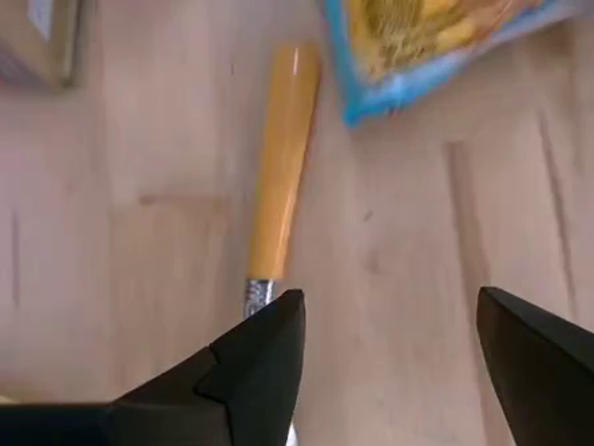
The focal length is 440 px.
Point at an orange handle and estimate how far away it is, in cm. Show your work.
Position in the image: (296, 71)
Opposite edges: (270, 279), (298, 46)
Size in the image = √((298 − 270)² + (279 − 46)²) = 235 px
True size ≈ 9.4 cm
Distance = focal length × true size / size in the image = 440 × 9.4 / 235 = 17.6 cm
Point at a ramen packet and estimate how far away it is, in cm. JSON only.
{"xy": [406, 42], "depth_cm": 13.4}
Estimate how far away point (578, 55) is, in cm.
19.0
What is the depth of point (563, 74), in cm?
18.9
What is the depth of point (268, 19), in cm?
17.8
